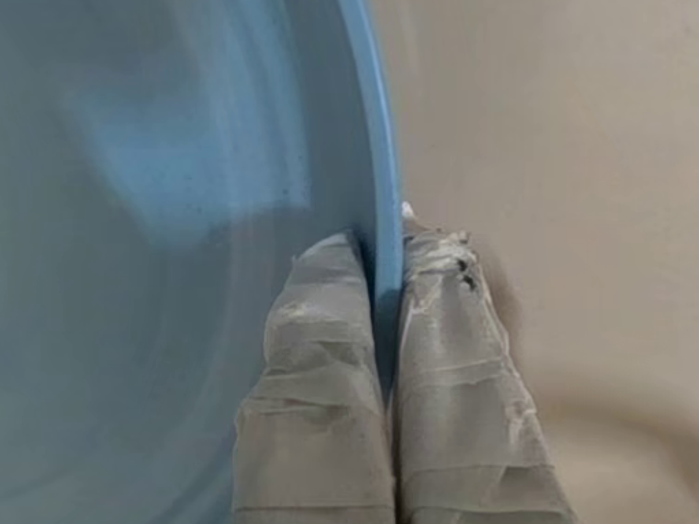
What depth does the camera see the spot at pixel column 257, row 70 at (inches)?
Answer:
6.1 inches
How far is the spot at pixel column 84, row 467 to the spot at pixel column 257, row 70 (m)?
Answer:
0.094 metres
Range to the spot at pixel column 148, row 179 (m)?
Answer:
0.173 metres
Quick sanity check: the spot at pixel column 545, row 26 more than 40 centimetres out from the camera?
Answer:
no
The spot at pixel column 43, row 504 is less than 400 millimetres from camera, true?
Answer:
yes
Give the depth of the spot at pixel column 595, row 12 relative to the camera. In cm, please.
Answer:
16.6 centimetres
